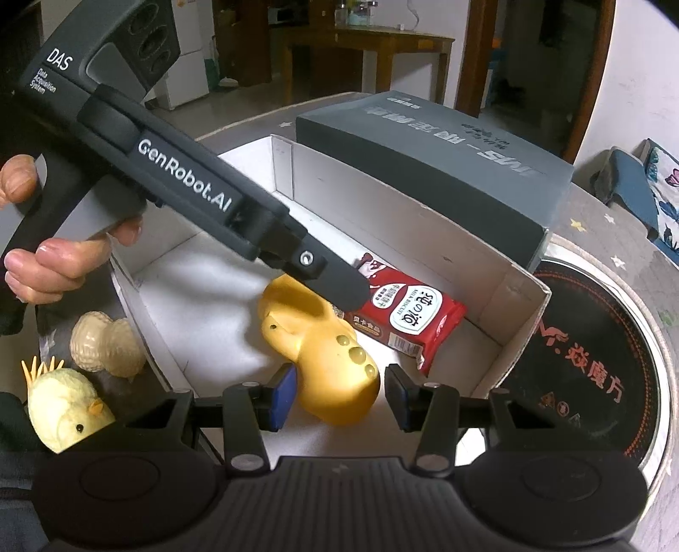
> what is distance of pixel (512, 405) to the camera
3.1 inches
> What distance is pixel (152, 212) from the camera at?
8.9 inches
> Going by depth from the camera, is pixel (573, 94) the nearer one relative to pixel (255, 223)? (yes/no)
no
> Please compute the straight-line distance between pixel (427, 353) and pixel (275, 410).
4.3 inches
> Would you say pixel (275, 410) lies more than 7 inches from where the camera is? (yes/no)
no
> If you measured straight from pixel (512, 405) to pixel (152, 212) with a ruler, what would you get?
10.8 inches
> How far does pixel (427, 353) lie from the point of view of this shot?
7.1 inches
